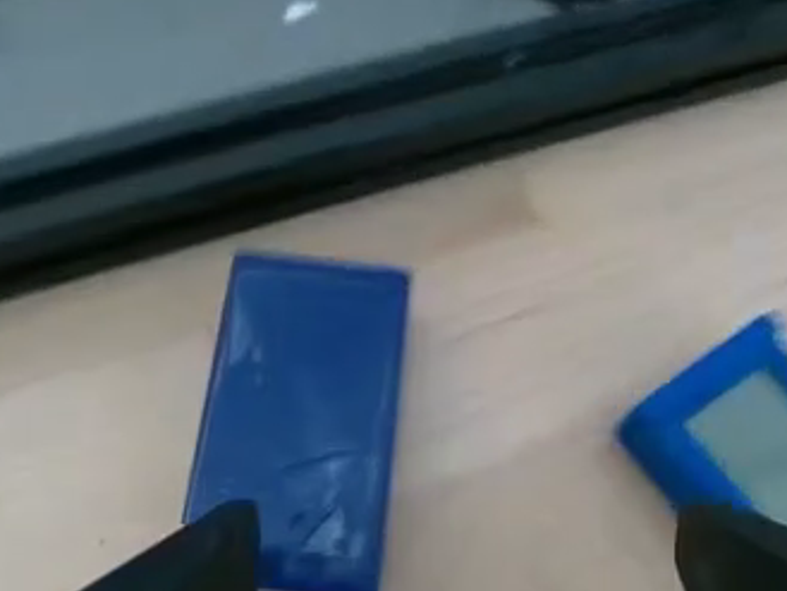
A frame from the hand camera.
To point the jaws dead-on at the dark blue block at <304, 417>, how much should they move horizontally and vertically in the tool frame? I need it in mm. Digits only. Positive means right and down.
[-27, 0]
